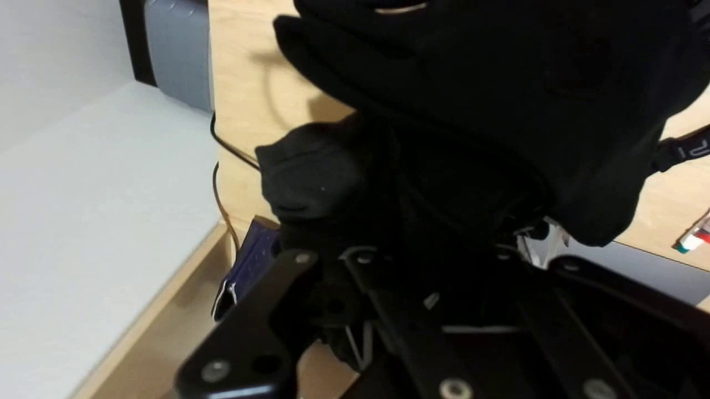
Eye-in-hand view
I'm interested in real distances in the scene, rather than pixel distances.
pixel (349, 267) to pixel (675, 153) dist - 45.8 cm.
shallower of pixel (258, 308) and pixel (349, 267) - Pixel (258, 308).
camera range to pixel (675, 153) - 42.6 cm.
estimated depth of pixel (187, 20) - 111.2 cm.
